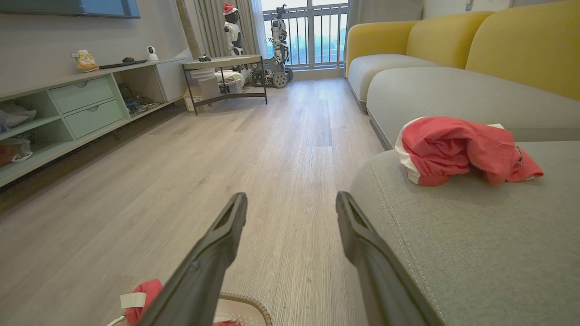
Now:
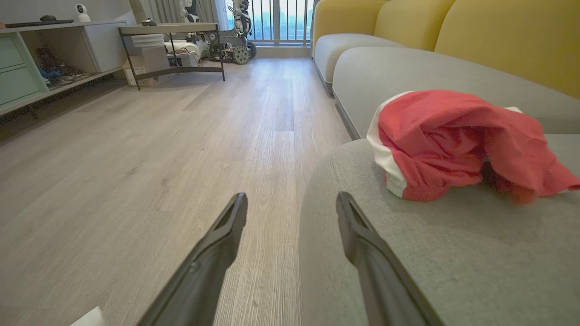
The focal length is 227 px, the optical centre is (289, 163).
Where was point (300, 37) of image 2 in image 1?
[333, 59]
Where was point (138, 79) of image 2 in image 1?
[196, 105]
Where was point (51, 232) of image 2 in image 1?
[148, 225]
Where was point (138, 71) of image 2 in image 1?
[196, 99]
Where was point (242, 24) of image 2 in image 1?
[281, 52]
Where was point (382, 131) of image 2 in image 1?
[404, 143]
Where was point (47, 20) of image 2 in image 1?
[127, 61]
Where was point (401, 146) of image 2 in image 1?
[415, 151]
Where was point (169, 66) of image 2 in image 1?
[220, 93]
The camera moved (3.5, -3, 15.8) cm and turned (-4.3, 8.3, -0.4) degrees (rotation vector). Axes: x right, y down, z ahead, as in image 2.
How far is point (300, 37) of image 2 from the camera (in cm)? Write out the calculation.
Same point in image 1: (333, 59)
Lens distortion: small
Without the rotation = (333, 59) rotated by (4.3, -8.3, 0.4) degrees = (301, 40)
Parallax in y = 40 - 37 = 3 px, too small to triangulate
Depth by eye ≈ 341.8 cm
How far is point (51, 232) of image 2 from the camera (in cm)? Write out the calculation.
Same point in image 1: (148, 225)
Lens distortion: too large to triangulate
Depth by eye ≈ 64.6 cm
